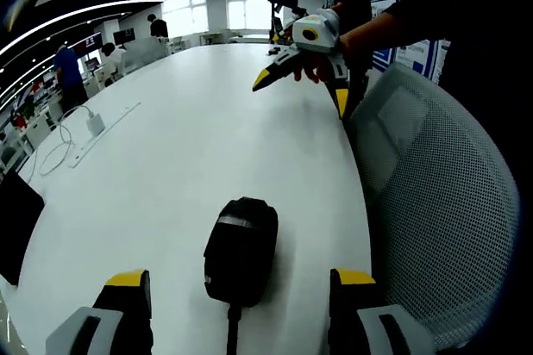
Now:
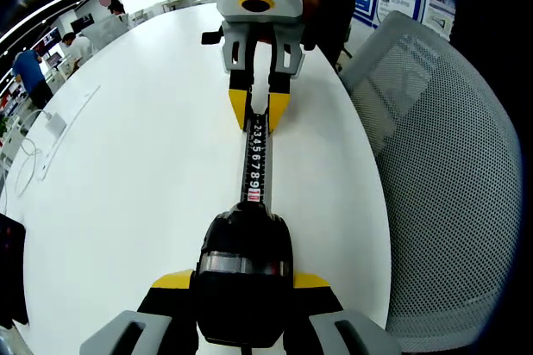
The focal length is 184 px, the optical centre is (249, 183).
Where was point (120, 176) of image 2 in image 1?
[152, 173]
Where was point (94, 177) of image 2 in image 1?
[127, 171]
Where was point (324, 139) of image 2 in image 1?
[321, 166]
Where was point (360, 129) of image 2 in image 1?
[354, 161]
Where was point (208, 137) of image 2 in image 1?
[229, 156]
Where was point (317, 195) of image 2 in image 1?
[310, 206]
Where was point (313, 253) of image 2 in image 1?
[302, 249]
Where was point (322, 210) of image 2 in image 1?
[313, 217]
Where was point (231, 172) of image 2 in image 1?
[244, 183]
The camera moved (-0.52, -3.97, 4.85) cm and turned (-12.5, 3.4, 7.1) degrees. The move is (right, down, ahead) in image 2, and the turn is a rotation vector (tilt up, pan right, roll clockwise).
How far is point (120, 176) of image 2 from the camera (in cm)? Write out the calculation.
Same point in image 1: (152, 173)
Lens distortion: too large to triangulate
Depth ≈ 19.1 cm
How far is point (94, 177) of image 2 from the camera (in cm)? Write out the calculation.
Same point in image 1: (127, 171)
Lens distortion: too large to triangulate
Depth ≈ 19.2 cm
